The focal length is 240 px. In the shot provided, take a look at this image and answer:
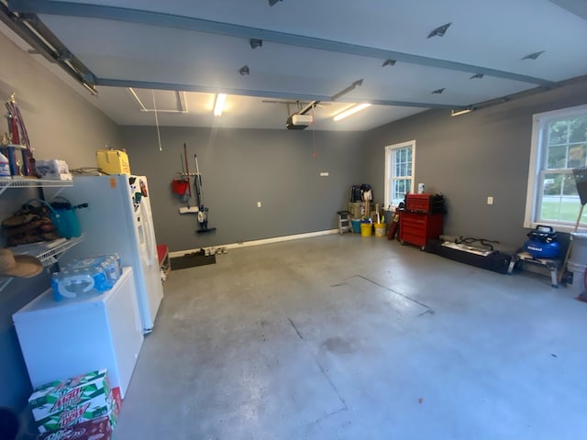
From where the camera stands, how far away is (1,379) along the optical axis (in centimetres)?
142

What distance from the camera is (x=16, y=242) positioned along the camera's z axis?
1.58 meters

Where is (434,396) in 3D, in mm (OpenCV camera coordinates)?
(951, 1193, 1631)

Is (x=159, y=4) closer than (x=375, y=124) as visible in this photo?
Yes

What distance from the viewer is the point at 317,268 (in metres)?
4.12

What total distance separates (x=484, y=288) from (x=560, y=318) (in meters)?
0.73

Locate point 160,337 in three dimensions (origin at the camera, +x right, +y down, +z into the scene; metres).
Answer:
(-1.33, 1.19, 2.43)

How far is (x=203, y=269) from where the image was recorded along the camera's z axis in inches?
172

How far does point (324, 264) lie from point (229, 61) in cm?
325

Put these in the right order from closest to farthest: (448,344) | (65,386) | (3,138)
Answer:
1. (65,386)
2. (3,138)
3. (448,344)

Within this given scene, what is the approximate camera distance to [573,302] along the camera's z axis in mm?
2689

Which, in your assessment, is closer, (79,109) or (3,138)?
(3,138)

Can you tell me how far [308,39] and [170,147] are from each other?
4056mm

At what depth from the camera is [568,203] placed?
329cm

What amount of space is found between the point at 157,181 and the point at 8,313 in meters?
3.85

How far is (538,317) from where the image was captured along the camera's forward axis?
7.97 ft

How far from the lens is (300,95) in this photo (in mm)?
3184

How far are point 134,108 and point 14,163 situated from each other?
2689 mm

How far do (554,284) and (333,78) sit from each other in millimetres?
3724

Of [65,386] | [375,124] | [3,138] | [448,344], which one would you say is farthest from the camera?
[375,124]

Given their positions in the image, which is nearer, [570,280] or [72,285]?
[72,285]

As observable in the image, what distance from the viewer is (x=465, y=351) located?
202 cm

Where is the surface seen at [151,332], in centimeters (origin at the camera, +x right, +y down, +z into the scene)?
(-148, 117, 252)
